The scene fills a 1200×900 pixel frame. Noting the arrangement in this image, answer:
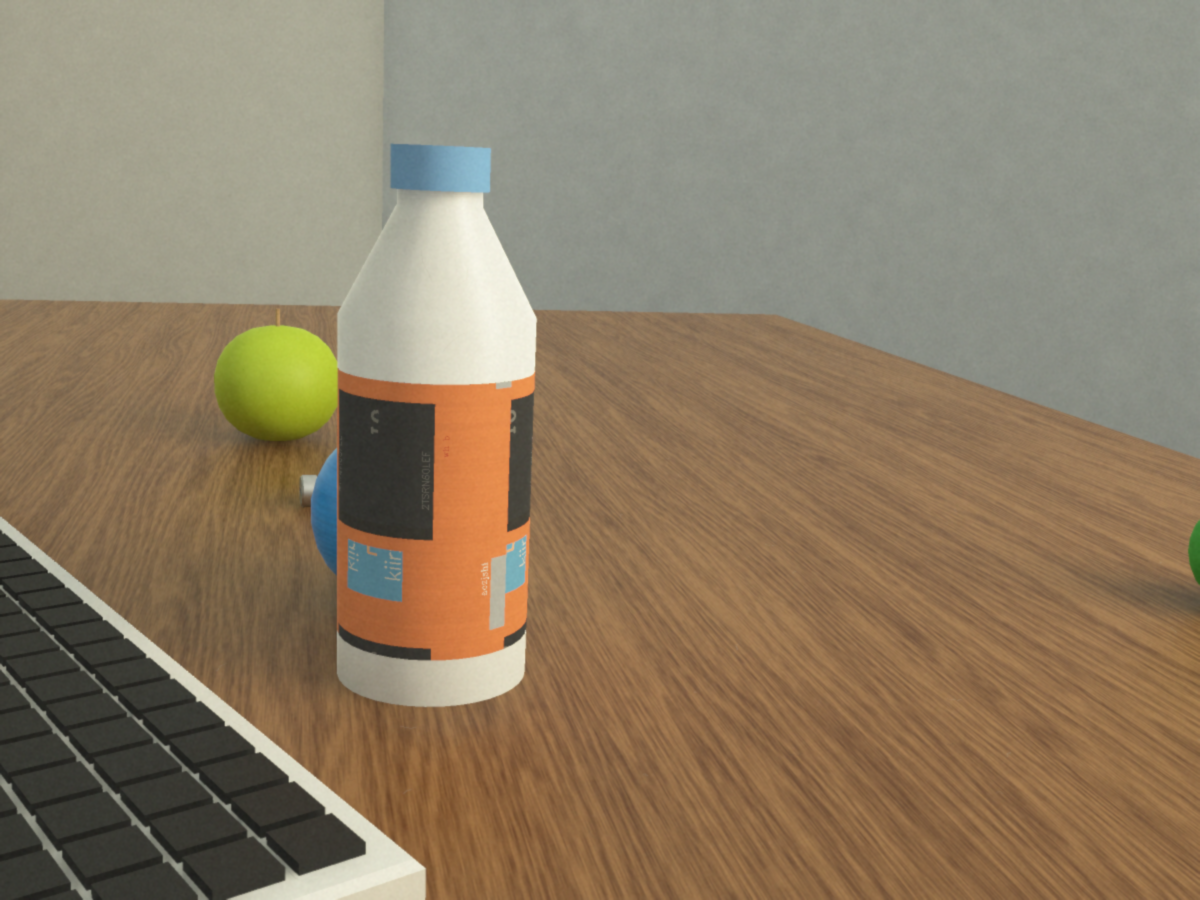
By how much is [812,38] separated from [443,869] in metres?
2.94

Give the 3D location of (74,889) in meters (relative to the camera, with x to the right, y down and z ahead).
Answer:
(-0.106, 0.089, 0.265)

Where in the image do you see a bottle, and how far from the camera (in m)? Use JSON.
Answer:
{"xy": [434, 446], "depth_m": 0.385}

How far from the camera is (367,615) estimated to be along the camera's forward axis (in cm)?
40.1

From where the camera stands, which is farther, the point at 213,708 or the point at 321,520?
the point at 321,520

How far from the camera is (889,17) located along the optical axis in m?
2.89

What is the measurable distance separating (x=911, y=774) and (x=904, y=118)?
8.931ft

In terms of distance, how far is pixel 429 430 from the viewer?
38.4cm

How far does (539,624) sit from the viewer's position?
0.48 meters

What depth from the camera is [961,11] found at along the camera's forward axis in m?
2.79

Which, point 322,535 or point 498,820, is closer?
point 498,820

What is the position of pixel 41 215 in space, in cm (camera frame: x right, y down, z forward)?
(-131.5, -55.2, 309.4)

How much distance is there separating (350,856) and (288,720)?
0.357 feet

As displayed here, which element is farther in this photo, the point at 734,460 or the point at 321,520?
the point at 734,460

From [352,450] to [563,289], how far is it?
10.469ft

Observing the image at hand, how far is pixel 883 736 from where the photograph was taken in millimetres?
396

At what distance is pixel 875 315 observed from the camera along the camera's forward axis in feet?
9.87

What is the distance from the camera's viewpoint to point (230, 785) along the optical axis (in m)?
0.31
